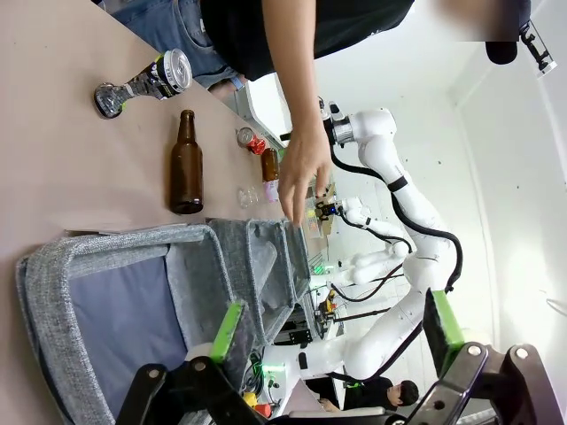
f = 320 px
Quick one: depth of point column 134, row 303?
0.36 m.
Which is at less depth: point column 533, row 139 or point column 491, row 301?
Point column 533, row 139.
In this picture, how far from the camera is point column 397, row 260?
2.00 m.
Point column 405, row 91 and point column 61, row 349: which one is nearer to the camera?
Point column 61, row 349.
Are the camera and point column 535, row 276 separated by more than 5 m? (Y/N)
N.
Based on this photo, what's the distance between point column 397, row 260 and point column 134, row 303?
1.90 m.
